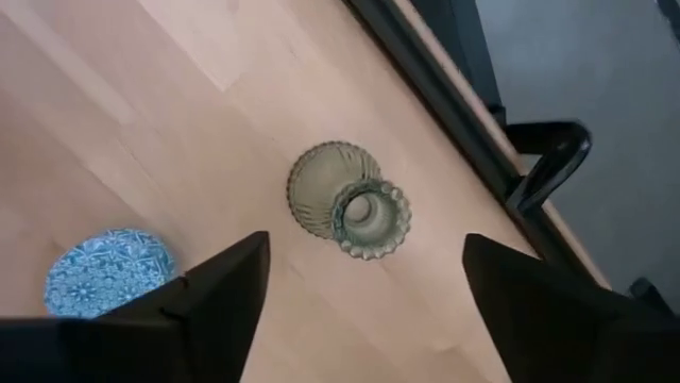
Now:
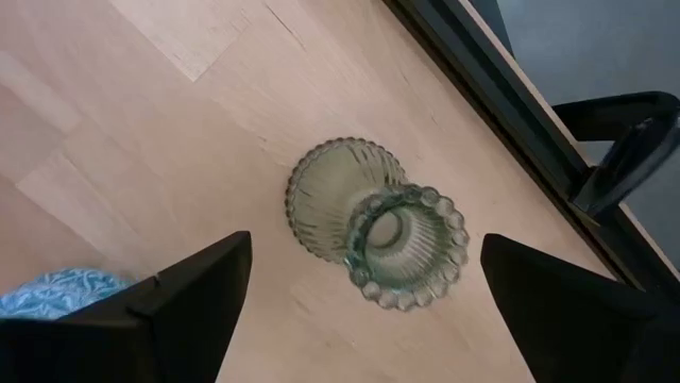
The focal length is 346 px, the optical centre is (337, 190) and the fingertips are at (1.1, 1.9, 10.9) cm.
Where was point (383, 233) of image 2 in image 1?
[356, 210]
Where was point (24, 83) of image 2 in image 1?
[95, 85]
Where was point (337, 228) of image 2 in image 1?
[327, 207]
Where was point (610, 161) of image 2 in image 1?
[535, 172]
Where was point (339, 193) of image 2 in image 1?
[328, 182]
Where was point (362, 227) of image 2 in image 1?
[341, 204]
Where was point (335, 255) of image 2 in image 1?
[324, 228]
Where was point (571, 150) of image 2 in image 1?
[507, 162]
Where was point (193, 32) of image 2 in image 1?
[225, 54]
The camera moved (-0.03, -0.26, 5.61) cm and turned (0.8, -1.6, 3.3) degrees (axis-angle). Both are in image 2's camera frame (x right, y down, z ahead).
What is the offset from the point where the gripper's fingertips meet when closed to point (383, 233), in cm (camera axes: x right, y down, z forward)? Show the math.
In image 1: (356, 210)
Lens distortion: small
Corrected for the turn = (356, 210) rotated by (-0.8, 1.6, -3.3) degrees = (367, 213)
Shift in y = 213 - 233 = -20 px
Pixels from centre = 213 - 190 = 23 px
Depth = (focal length · move down - pixels from centre · move ahead) / shift = (346 · (-0.26) - 23 · 5.61) / (-20) = (-89.96 - 129.03) / (-20) = -218.99 / (-20) = 10.9 cm
Right of the camera = (x - centre x) · depth / focal length = (383 - 337) · 10.9 / 346 = 1.4 cm
Down from the camera = (y - centre y) · depth / focal length = (233 - 190) · 10.9 / 346 = 1.4 cm
From the fingertips = (right, down, depth) - fingertips = (1.4, 1.4, 10.9) - (1.1, 1.9, 10.9) = (0.3, -0.5, 0.0) cm
Would the fingertips close on that exact spot? yes
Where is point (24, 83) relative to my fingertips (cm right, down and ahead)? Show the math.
In image 1: (95, 85)
Lens distortion: small
Corrected for the turn = (95, 85) rotated by (-0.8, 1.6, -3.3) degrees = (105, 106)
Shift in x = 105 - 24 = 81 px
Pixels from centre = 105 - 337 = -232 px
Depth = (focal length · move right - pixels from centre · move ahead) / shift = (346 · (-0.03) - (-232) · 5.61) / 81 = (-10.38 - (-1301.52)) / 81 = 1291.14 / 81 = 15.9 cm
Right of the camera = (x - centre x) · depth / focal length = (24 - 337) · 15.9 / 346 = -14.4 cm
Down from the camera = (y - centre y) · depth / focal length = (83 - 190) · 15.9 / 346 = -4.9 cm
From the fingertips = (right, down, depth) - fingertips = (-14.4, -4.9, 15.9) - (1.1, 1.9, 10.9) = (-15.5, -6.8, 5.0) cm
Would the fingertips close on that exact spot? no
